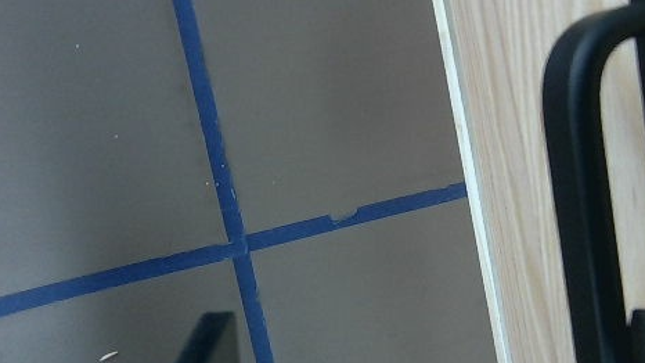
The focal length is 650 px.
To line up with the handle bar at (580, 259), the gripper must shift right.
